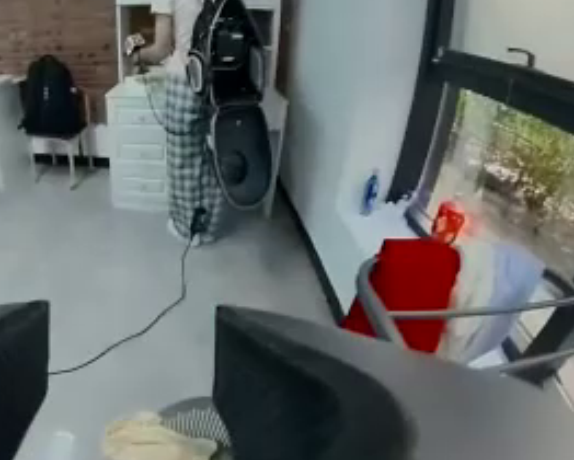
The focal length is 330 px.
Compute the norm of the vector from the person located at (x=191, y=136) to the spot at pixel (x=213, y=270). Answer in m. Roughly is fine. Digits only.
0.7
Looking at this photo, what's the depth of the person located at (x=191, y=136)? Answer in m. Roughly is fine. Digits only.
1.4
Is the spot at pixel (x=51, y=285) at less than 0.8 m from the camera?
no
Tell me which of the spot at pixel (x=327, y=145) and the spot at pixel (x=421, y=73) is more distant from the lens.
spot at pixel (x=327, y=145)
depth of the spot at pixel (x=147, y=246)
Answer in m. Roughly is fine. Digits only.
1.7
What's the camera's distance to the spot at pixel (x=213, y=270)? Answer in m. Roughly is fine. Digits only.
1.7
